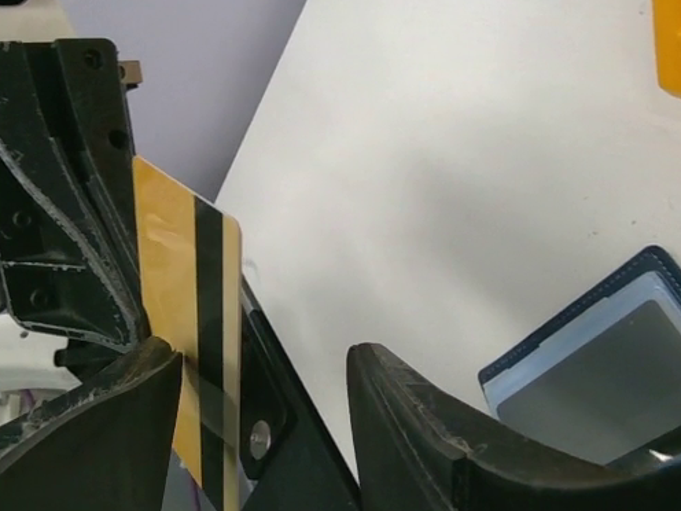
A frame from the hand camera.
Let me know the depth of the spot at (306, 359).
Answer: 44.4 centimeters
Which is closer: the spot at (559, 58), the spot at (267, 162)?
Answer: The spot at (559, 58)
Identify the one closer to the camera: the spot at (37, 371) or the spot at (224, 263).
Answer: The spot at (224, 263)
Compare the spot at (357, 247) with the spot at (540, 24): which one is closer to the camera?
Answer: The spot at (540, 24)
